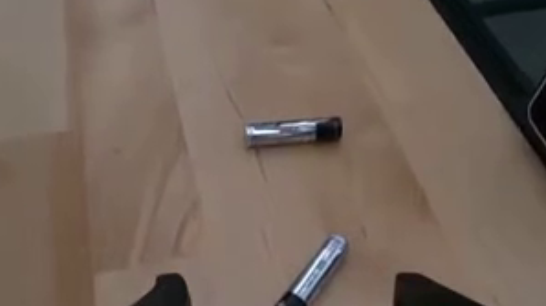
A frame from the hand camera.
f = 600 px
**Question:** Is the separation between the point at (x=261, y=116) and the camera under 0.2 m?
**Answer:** No

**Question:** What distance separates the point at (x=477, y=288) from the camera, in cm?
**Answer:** About 22.4 cm

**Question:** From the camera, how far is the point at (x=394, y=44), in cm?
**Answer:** About 32.0 cm

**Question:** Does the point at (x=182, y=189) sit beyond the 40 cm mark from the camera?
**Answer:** No

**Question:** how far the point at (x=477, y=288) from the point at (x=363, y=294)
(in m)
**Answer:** About 0.043 m

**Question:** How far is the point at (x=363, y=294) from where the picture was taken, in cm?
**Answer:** About 22.0 cm

